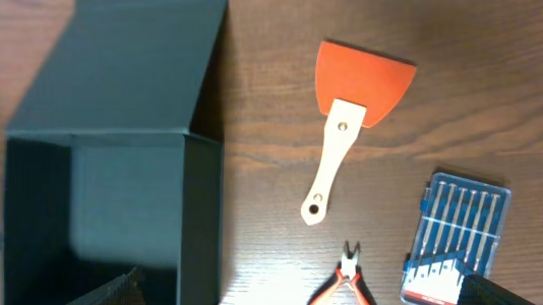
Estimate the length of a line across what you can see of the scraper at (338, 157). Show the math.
True span ≈ 17.5 cm
Opposite edges: (321, 219), (369, 53)
Apparent span = sqrt((369 - 321)^2 + (219 - 53)^2) = 173 px
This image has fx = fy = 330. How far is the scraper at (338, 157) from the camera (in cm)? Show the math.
Depth = focal length * true span / apparent span = 330 * 17.5 / 173 = 33.4 cm
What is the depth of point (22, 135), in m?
0.322
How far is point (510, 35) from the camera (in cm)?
31.4
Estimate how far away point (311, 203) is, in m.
0.343
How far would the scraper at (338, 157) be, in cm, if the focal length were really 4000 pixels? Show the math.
Depth = focal length * true span / apparent span = 4000 * 17.5 / 173 = 404.6 cm
